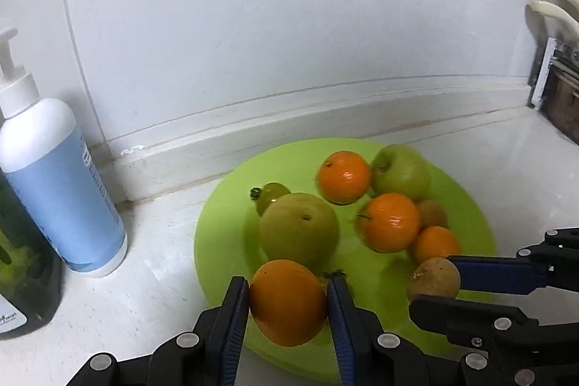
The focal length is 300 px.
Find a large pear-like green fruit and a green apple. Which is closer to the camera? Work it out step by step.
Large pear-like green fruit: pixel (298, 232), depth ≈ 16.3 cm
Green apple: pixel (402, 172), depth ≈ 20.6 cm
Compare the depths: 16.3 < 20.6
Closer to the camera: large pear-like green fruit
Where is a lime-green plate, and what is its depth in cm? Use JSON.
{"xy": [475, 220], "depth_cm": 20.2}
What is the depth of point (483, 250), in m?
0.18
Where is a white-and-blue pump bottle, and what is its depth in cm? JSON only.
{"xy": [55, 186], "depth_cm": 13.4}
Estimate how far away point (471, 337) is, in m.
0.09
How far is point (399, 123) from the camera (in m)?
0.33
